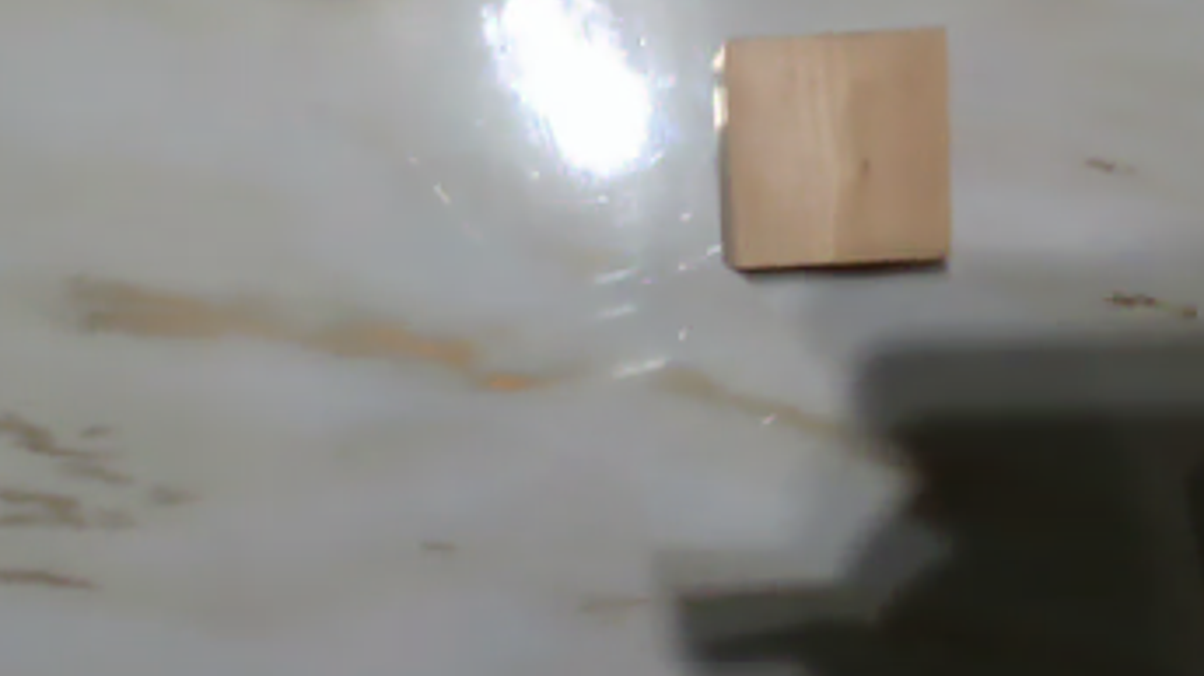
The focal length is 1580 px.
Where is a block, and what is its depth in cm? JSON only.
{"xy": [838, 99], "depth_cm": 34.5}
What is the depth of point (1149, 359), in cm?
39.8
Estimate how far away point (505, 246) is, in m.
0.400
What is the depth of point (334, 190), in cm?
40.0
